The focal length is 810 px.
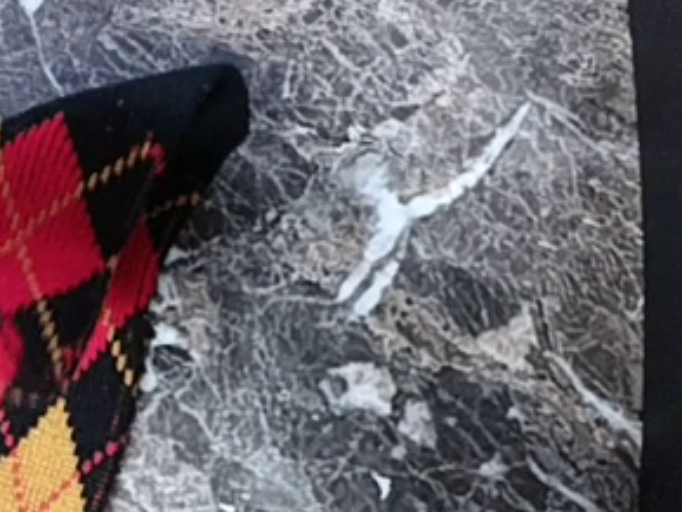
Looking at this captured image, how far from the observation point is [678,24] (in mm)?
171

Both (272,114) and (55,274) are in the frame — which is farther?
(272,114)

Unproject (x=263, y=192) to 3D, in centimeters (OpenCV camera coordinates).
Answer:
(-1.9, -1.6, 19.7)

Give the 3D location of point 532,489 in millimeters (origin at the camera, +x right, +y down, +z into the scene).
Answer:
(44, 53, 175)

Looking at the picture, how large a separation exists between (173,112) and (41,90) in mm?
57

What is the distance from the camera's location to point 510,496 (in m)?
0.175

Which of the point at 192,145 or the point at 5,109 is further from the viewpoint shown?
the point at 5,109

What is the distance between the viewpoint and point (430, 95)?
20.3cm

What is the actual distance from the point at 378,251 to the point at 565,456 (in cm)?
6.5

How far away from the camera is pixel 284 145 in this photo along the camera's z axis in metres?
0.200

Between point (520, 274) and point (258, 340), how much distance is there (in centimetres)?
6.4

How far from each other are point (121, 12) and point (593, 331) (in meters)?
0.150

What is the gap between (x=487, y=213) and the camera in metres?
0.194

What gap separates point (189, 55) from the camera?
208mm

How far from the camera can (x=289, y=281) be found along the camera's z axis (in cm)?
19.0

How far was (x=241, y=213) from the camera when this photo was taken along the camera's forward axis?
0.640ft

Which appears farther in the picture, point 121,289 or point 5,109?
point 5,109

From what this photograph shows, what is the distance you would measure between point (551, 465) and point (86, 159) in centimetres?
12.5

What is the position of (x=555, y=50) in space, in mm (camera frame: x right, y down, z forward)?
(57, -55, 207)

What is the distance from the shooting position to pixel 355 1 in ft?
0.695
